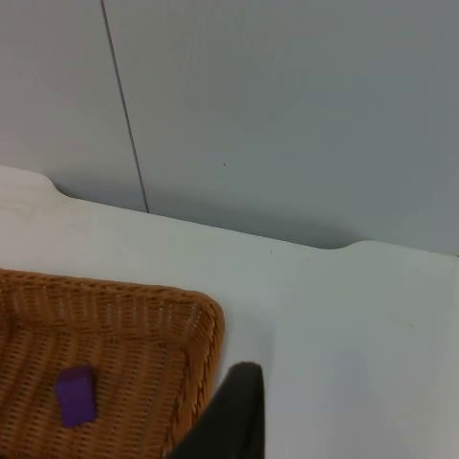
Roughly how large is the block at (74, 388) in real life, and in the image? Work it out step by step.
Real size ≈ 5.3 cm
Opposite edges: (72, 367), (78, 424)
Apparent size = sqrt((78 - 72)^2 + (424 - 367)^2) = 57 px
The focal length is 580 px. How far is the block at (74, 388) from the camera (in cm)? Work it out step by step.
Depth = focal length * real size / apparent size = 580 * 5.3 / 57 = 53.9 cm
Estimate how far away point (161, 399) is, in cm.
56.8
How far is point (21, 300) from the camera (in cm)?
59.8
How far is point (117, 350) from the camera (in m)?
0.601
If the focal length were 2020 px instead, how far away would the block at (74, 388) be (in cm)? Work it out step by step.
Depth = focal length * real size / apparent size = 2020 * 5.3 / 57 = 187.8 cm
